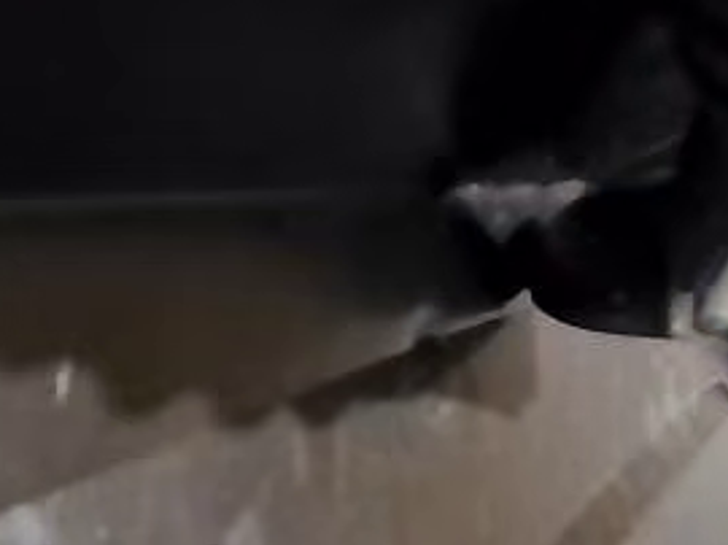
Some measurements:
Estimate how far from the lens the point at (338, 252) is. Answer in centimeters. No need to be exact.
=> Around 10 centimeters.
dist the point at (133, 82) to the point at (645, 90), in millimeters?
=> Around 58 millimeters.
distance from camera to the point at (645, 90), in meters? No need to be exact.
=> Around 0.10 meters.
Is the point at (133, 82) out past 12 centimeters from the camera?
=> No.
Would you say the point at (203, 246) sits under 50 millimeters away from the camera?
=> No.
